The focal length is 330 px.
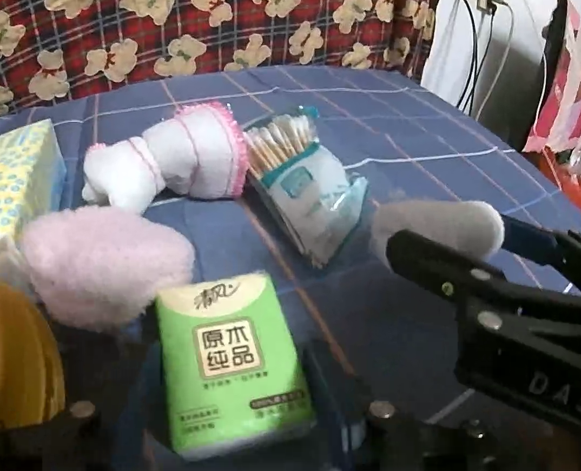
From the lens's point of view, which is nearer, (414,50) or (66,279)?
(66,279)

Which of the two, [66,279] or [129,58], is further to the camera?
[129,58]

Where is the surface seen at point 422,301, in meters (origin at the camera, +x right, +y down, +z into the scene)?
(0.075, 0.035, 0.172)

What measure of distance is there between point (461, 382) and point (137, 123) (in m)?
0.33

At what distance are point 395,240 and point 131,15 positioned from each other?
0.42m

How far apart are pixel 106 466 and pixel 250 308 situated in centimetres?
7.8

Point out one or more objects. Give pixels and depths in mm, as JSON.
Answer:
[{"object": "green tissue pack", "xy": [233, 363], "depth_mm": 103}]

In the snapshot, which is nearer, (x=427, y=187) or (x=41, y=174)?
(x=41, y=174)

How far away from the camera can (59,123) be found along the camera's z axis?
0.29m

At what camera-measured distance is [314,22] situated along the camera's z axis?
45.3 centimetres

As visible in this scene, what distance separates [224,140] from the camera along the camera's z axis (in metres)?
0.18

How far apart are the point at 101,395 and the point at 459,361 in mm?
96

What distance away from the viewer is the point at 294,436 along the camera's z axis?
4.06 inches

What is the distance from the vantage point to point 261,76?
16.84 inches

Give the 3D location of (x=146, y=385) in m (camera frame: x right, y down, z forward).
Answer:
(-0.042, 0.045, 0.085)

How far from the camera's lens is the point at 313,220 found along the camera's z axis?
0.17 m

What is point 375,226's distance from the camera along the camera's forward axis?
0.14m

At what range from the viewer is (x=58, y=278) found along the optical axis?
0.301 ft
